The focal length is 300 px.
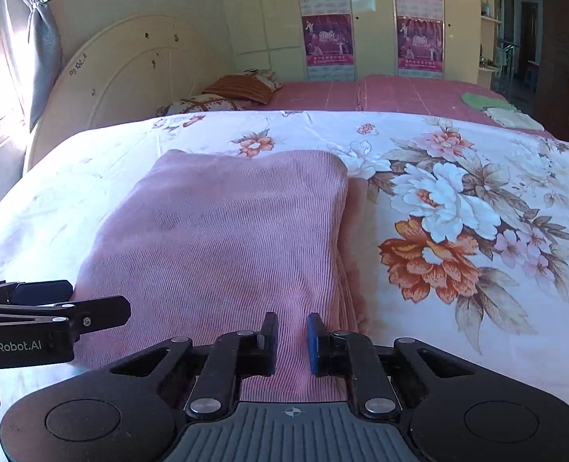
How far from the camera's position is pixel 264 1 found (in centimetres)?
186.9

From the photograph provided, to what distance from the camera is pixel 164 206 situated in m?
0.26

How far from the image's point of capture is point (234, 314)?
0.595 feet

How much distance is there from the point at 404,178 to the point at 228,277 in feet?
0.77

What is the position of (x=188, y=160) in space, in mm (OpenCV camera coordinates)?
(-113, -84, 331)

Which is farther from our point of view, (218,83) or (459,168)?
(218,83)

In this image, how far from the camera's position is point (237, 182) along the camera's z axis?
284mm

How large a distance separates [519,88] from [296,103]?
3971 mm

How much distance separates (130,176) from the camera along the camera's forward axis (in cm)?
41.5

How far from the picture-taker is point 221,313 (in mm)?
182

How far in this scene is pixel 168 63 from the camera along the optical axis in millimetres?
1336

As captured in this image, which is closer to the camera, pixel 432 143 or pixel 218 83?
pixel 432 143

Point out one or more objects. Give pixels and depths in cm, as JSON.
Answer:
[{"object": "headboard", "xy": [134, 73], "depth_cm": 110.6}, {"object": "sheet", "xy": [472, 220], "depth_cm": 25.8}, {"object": "pink bed cover", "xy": [393, 93], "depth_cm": 135.3}]

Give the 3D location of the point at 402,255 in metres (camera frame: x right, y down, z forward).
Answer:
(0.100, 0.020, 0.237)

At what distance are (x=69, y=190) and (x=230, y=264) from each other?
0.40m

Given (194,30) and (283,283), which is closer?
(283,283)

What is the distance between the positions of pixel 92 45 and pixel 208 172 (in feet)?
3.60

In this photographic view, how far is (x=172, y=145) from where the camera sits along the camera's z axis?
18.60 inches
